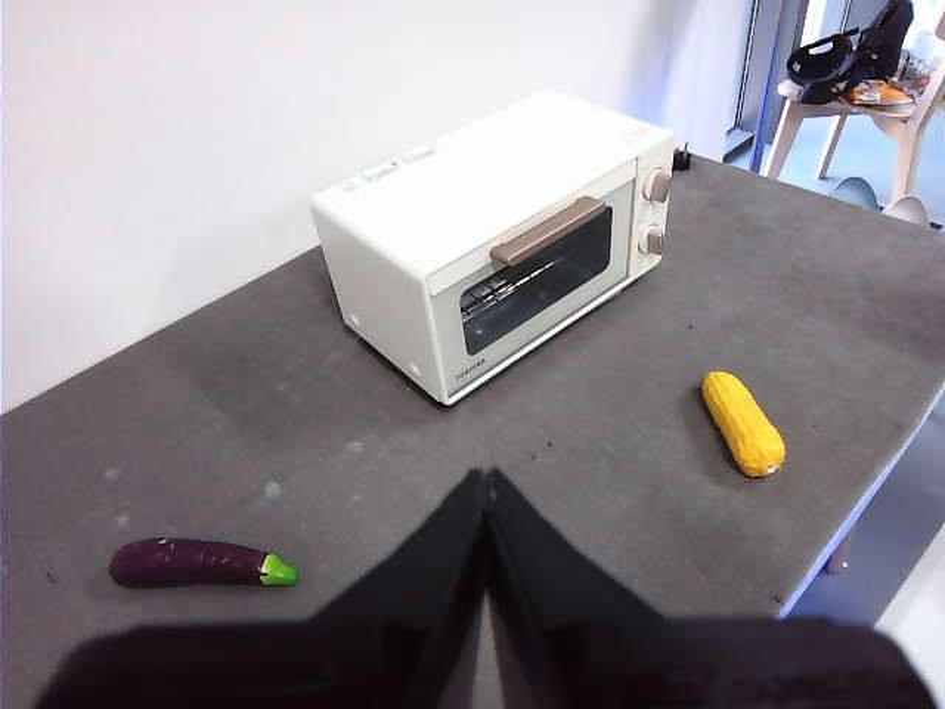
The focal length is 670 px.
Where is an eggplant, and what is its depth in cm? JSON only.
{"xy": [158, 562], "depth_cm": 59.8}
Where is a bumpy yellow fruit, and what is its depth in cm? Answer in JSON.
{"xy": [756, 443], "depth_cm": 62.7}
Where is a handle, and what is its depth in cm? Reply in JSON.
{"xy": [542, 235], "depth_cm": 63.1}
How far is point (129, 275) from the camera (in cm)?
84.1
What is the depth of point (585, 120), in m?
0.76
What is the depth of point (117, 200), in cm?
78.8
